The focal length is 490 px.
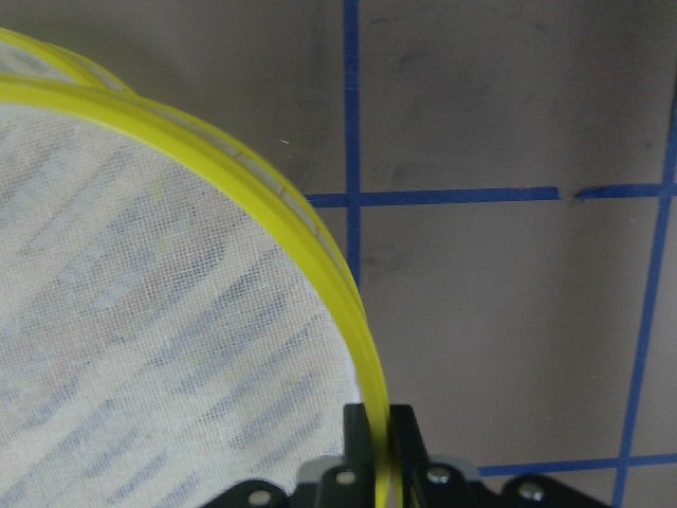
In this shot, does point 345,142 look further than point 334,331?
Yes

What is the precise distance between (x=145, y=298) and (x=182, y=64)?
0.704ft

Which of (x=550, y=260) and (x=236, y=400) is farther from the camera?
(x=550, y=260)

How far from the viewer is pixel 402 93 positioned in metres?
0.34

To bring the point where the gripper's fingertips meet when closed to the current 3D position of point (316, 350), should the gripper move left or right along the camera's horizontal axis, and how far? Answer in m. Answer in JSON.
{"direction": "left", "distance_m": 0.021}

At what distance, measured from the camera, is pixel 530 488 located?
10.4 cm

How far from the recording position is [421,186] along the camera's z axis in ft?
1.16

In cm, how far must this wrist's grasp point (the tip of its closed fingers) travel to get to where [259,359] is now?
4.8

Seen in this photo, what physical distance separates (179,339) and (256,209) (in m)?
0.07

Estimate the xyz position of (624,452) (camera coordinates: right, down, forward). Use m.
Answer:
(0.244, 0.176, 0.423)

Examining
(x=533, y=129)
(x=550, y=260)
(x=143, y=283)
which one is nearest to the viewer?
(x=143, y=283)

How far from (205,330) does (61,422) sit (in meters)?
0.06

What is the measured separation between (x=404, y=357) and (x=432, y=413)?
0.06 m

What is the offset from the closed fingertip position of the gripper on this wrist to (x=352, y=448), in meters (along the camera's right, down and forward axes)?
(-0.009, -0.008, -0.031)

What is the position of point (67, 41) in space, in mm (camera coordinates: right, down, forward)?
(-181, -136, 316)

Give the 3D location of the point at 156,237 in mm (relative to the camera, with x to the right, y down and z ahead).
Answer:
(-62, -4, 161)

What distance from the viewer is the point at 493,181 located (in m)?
0.36

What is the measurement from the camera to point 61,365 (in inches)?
6.71

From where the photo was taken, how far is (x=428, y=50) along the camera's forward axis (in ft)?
1.09

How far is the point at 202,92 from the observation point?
329 millimetres

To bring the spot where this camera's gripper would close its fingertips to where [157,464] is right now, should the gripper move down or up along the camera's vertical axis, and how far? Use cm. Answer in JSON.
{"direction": "down", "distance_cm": 1.9}

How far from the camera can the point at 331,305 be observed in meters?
0.14

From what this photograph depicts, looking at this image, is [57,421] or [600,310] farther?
[600,310]

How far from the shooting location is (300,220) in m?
0.14

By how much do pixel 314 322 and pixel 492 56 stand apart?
256 mm

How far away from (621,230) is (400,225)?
6.71 inches

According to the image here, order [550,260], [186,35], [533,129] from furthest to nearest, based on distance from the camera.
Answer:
[550,260]
[533,129]
[186,35]
